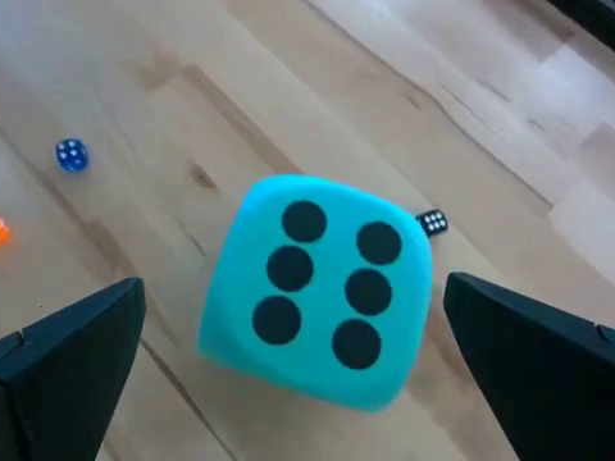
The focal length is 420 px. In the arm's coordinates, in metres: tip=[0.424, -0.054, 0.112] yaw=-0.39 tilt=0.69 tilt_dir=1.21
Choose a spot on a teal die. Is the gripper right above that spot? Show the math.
Teal die: pixel (315, 291)
Spot straight below the gripper: (298, 318)
Error right in the picture ≈ 0.006 m
Error up in the picture ≈ 0.009 m
Picture right, in the arm's axes = (cos(yaw), sin(yaw)) = (cos(-0.39), sin(-0.39)) = (0.925, -0.380)
Picture up, in the arm's axes = (-sin(yaw), cos(yaw)) = (0.380, 0.925)
Move = error right × picture right + error up × picture up = 0.006 × (0.925, -0.380) + 0.009 × (0.380, 0.925) = (0.009, 0.006) m
New position = tip + move = (0.424, -0.054) + (0.009, 0.006) = (0.433, -0.048) m
Distance to move = √(0.009² + 0.006²) = 0.011 m
Lined up (within 0.02 m)? 0.011 < 0.02, so yes
